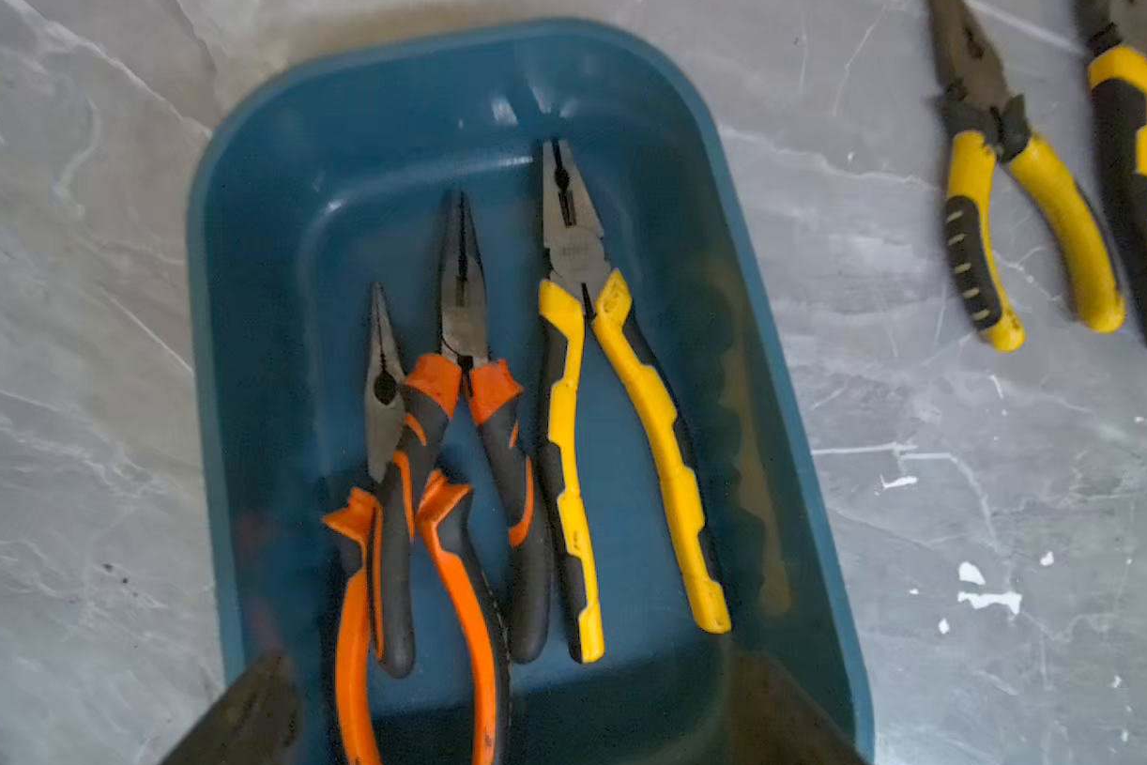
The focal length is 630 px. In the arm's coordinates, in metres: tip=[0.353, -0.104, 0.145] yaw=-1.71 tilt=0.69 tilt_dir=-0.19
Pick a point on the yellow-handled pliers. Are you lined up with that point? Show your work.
Yellow-handled pliers: at (983, 112)
Spot straight below the gripper: (490, 566)
Error right in the picture ~ 0.203 m
Error up in the picture ~ 0.165 m
Picture right, in the arm's axes = (cos(yaw), sin(yaw)) = (cos(-1.71), sin(-1.71)) = (-0.139, -0.990)
Picture up, in the arm's axes = (-sin(yaw), cos(yaw)) = (0.990, -0.139)
Move = error right * picture right + error up * picture up = 0.203 * (-0.139, -0.990) + 0.165 * (0.990, -0.139) = (0.135, -0.224) m
New position = tip + move = (0.353, -0.104) + (0.135, -0.224) = (0.488, -0.328) m
Distance to move = sqrt(0.135**2 + (-0.224)**2) = 0.262 m
Lined up (within 0.02 m)? 0.262 >= 0.02, so no
